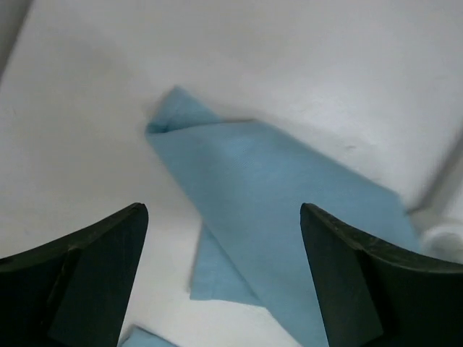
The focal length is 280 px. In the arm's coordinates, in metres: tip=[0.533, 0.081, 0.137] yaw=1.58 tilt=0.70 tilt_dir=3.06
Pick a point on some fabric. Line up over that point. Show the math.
Fabric: pixel (247, 175)
Going straight down, the gripper lands at: (217, 171)
Offset right in the image: about 0.027 m
Offset up in the image: about -0.004 m
Image right, in the arm's axes = (cos(yaw), sin(yaw)) = (cos(1.58), sin(1.58)) = (-0.009, 1.000)
Image up, in the arm's axes = (-sin(yaw), cos(yaw)) = (-1.000, -0.009)
Move = offset right * image right + offset up * image up = 0.027 * (-0.009, 1.000) + (-0.004) * (-1.000, -0.009) = (0.004, 0.027) m
Target = tip + move = (0.533, 0.081) + (0.004, 0.027) = (0.537, 0.108) m
Length of the move = sqrt(0.004^2 + 0.027^2) = 0.027 m
Lined up before the move (within 0.02 m)? 0.027 >= 0.02, so no
